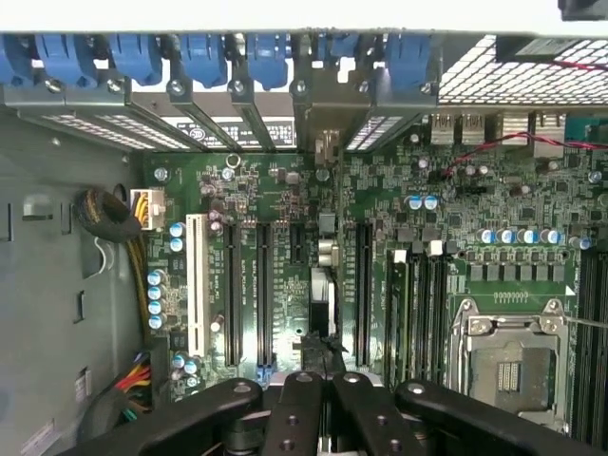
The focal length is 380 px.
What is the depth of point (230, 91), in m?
0.122
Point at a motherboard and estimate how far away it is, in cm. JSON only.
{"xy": [412, 252], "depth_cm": 21.7}
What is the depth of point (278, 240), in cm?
23.4
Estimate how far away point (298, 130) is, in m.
0.171
